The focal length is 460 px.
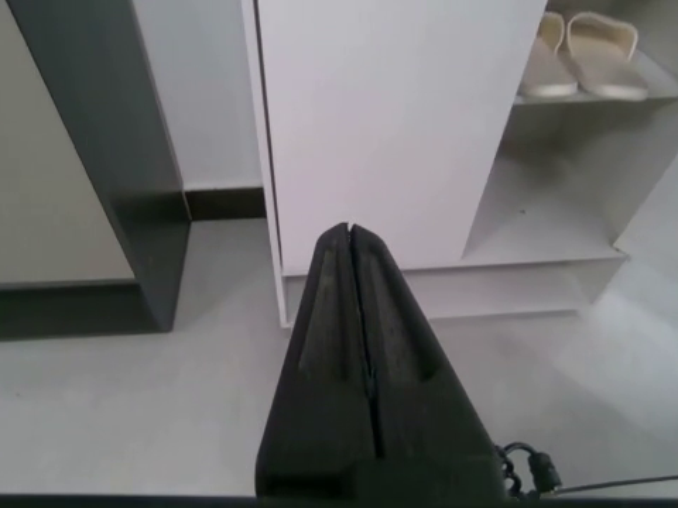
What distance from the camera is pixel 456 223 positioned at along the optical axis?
0.62 metres

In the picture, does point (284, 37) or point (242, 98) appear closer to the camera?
point (284, 37)

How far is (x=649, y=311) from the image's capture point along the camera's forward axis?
0.82 metres

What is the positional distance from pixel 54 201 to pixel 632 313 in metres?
0.90

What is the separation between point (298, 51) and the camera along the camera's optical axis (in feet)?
1.43

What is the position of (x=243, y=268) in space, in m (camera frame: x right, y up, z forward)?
(-0.179, -0.028, 0.852)

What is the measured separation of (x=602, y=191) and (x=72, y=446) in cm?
87.2

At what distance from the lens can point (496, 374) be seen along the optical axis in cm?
72.7

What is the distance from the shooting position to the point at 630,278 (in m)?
0.86

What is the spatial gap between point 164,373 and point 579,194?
726 millimetres

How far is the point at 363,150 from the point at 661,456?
59.2cm

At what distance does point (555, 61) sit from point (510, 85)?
5.70 inches

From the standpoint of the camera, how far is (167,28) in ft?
2.22

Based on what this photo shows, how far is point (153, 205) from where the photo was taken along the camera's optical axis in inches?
27.77

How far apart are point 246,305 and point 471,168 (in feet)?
1.44

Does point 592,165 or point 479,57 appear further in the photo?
point 592,165

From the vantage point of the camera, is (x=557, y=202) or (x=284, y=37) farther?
(x=557, y=202)

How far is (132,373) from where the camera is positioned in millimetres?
702

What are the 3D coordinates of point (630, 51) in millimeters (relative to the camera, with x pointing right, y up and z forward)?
(366, 255, 601)

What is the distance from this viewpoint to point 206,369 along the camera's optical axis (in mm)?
712

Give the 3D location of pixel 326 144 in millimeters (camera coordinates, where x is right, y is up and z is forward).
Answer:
(-14, 121, 513)
